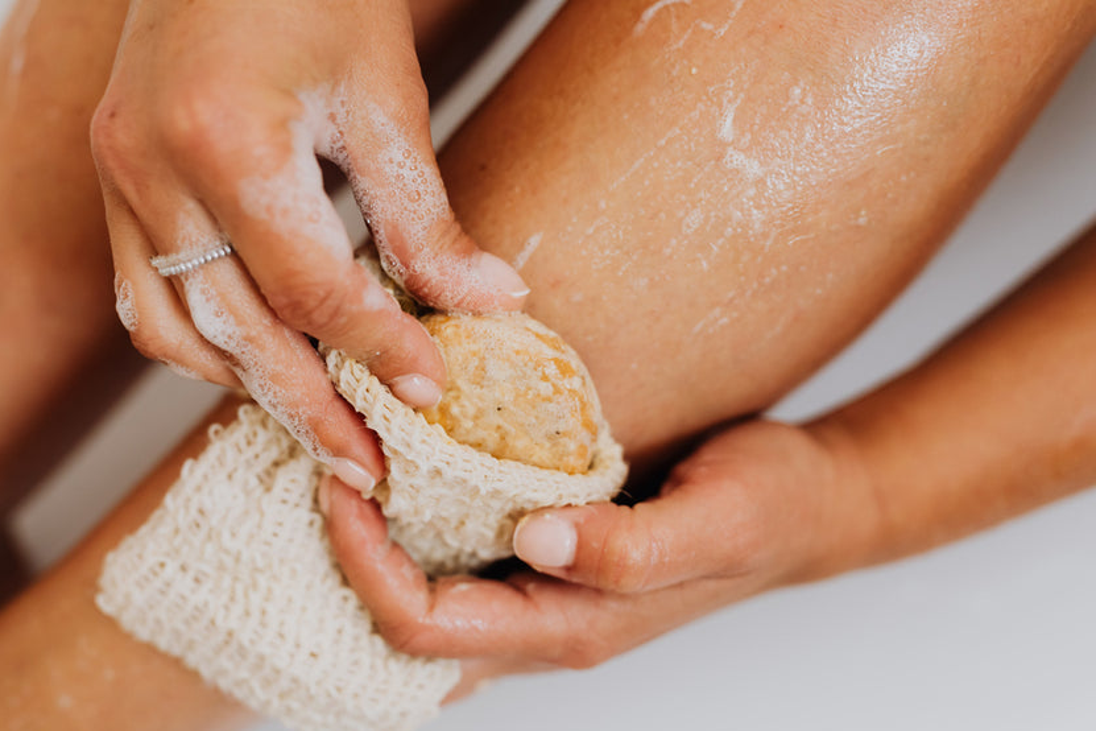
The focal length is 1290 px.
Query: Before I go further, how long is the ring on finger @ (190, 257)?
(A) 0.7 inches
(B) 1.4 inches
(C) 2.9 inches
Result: A
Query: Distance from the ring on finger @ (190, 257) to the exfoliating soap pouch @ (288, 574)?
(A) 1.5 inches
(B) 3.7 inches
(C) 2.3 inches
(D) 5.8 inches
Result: B
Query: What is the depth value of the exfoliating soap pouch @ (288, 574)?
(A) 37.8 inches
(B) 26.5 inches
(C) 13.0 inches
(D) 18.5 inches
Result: C
